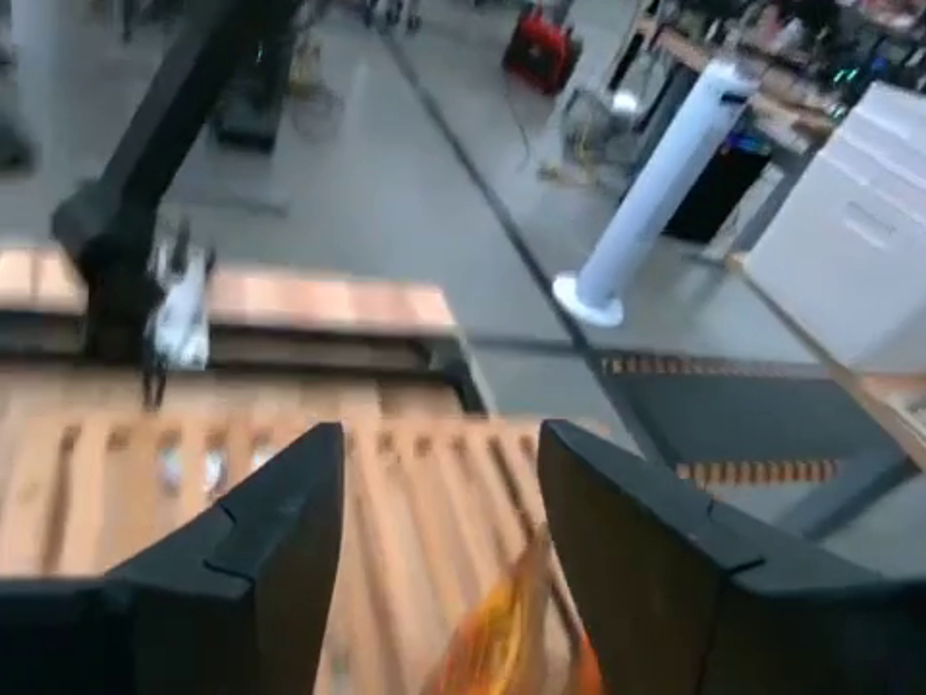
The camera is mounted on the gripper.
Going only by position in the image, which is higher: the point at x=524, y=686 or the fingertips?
the fingertips
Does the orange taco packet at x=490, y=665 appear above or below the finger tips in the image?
below
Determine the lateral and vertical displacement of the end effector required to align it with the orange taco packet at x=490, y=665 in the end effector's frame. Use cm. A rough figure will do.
3 centimeters to the right, 15 centimeters down
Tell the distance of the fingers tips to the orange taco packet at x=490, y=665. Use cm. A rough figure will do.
17 centimeters
